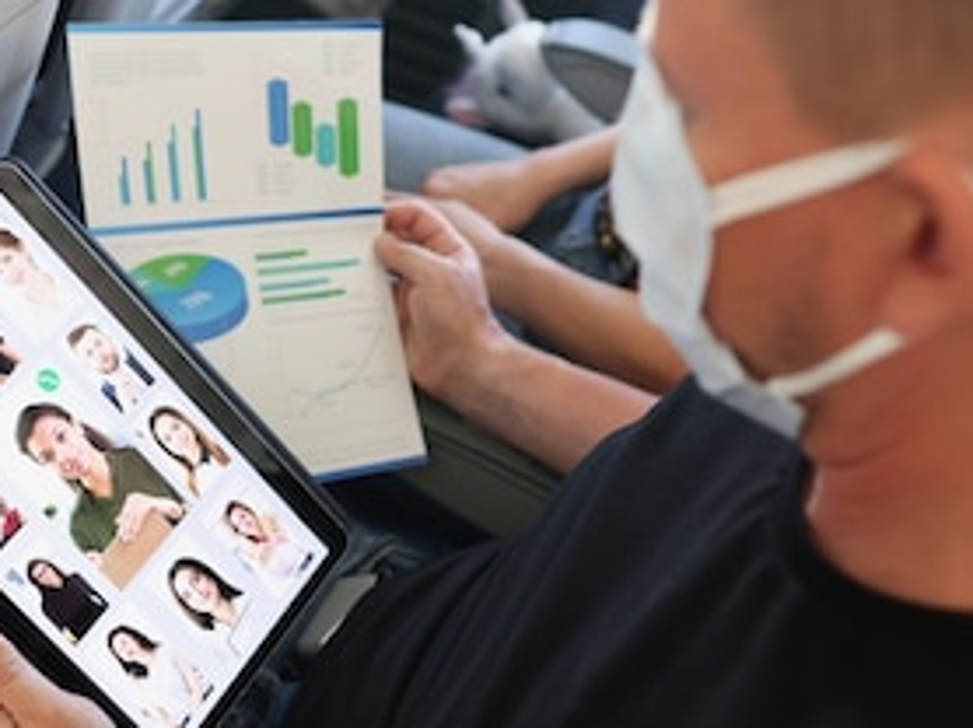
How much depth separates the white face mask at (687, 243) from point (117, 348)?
31 cm.

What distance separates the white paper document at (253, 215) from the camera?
169 cm.

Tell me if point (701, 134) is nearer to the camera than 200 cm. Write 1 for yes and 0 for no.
1

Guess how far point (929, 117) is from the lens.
111 cm.

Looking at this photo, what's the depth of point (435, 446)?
169 cm.

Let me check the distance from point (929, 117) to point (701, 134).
11 cm.

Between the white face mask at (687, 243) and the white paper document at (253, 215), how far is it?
51 cm.

